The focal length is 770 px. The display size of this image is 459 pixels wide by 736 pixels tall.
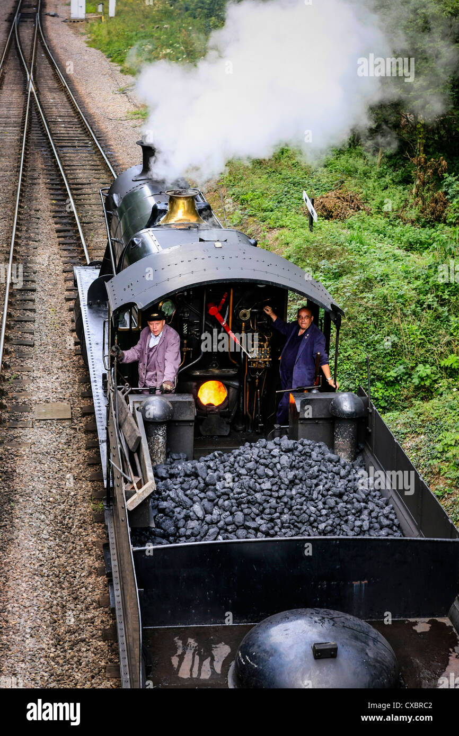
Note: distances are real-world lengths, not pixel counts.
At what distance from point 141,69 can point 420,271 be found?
18.6 m

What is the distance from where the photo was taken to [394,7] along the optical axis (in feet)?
45.7

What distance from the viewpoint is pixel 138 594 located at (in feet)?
15.1

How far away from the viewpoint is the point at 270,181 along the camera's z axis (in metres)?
17.5

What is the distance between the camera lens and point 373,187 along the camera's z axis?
15.6 m

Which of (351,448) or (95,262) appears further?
(95,262)

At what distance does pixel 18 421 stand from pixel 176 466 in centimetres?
372

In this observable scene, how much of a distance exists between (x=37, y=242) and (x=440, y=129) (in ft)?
26.5

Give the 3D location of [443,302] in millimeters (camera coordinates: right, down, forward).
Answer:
(3019, -929, 10805)

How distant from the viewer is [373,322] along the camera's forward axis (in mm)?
10859

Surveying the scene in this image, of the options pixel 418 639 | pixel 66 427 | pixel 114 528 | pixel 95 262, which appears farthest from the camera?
pixel 95 262

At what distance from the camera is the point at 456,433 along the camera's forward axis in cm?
835

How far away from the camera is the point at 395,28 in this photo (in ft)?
45.9

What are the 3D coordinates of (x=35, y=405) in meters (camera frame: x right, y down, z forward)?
(-2.49, 0.49, 9.84)

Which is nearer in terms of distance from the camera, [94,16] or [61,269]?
[61,269]

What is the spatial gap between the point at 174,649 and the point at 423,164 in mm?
11894

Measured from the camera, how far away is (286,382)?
7.81m

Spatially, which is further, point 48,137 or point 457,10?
point 48,137

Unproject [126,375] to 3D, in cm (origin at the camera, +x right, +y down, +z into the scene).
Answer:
(-106, 8, 796)

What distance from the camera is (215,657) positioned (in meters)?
4.91

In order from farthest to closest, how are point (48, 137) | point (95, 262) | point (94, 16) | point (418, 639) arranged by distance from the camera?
1. point (94, 16)
2. point (48, 137)
3. point (95, 262)
4. point (418, 639)

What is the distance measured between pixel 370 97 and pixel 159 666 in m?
12.9

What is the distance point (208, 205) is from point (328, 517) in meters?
5.00
